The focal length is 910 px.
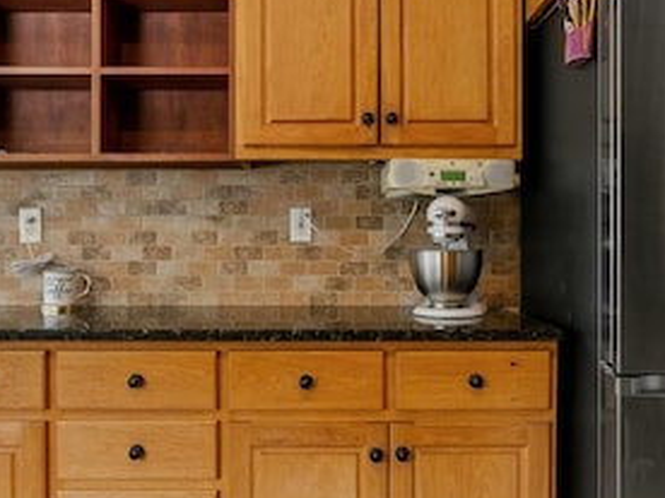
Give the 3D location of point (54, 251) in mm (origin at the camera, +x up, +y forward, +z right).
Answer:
(-9, 2957, -913)

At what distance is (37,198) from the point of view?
9.75 feet

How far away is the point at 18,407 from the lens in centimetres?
226

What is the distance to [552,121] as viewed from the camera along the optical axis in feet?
8.25

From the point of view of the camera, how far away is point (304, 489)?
226 cm

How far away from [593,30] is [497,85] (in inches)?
21.8

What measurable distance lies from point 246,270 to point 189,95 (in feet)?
1.97

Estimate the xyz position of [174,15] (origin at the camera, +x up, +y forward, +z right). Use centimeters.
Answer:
(76, 296, -51)

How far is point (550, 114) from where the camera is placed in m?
2.54

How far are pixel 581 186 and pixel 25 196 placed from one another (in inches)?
70.2

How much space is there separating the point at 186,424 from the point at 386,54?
3.90 ft

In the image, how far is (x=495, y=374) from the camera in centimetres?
227

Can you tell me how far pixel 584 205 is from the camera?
2.20 meters

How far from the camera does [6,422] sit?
7.39ft

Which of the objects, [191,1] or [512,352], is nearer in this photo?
[512,352]

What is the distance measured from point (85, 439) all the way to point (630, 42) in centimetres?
159

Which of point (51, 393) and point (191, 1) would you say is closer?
point (51, 393)

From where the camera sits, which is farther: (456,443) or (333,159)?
(333,159)

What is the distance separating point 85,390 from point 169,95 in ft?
3.63

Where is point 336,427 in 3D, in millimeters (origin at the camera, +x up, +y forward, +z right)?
(-450, 2266, 9)

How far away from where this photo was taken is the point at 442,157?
104 inches
